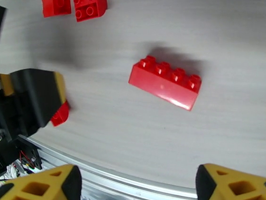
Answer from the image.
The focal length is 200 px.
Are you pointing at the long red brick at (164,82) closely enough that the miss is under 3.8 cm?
yes

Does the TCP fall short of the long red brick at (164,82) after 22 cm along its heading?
no

